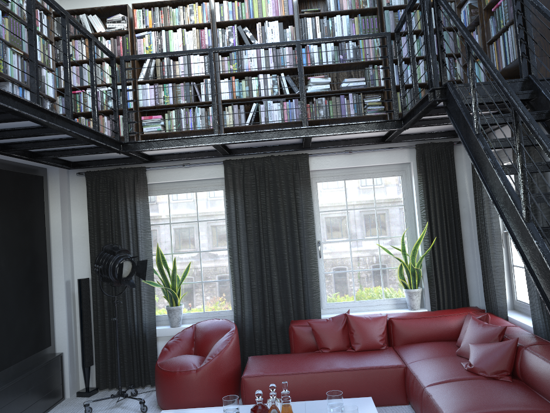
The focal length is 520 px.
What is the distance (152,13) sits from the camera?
559 centimetres

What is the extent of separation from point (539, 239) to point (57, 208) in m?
4.76

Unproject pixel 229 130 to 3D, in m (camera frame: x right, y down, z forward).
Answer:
(-0.50, -0.83, 5.68)

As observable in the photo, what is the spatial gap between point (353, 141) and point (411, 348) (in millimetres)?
2207

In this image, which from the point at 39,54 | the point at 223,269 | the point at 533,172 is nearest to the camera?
the point at 533,172

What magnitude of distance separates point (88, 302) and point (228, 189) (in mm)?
1916

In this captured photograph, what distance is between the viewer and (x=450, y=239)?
558cm

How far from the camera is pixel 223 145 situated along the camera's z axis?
5359mm

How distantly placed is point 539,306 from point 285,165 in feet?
9.10

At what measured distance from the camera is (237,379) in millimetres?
5015

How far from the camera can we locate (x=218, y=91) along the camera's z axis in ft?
18.6

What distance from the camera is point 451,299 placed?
5.52m

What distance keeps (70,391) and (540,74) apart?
17.3 ft

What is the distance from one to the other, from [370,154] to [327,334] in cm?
199

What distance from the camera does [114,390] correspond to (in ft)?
18.5

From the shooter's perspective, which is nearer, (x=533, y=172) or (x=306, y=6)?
(x=533, y=172)

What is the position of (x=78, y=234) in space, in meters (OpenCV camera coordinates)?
(-2.20, 0.31, 5.83)

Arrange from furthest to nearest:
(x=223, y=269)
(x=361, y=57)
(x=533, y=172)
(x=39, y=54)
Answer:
(x=223, y=269) > (x=361, y=57) > (x=39, y=54) > (x=533, y=172)

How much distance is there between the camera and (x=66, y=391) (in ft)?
18.2

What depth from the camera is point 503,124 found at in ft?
11.2

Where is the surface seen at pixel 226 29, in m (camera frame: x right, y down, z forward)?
(-0.53, -1.92, 5.55)

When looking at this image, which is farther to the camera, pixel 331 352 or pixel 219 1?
pixel 219 1
